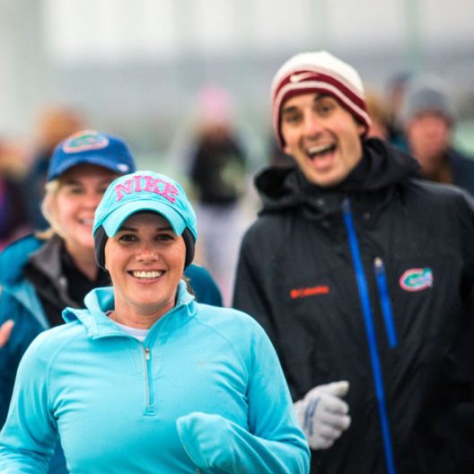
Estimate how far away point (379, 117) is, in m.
13.641
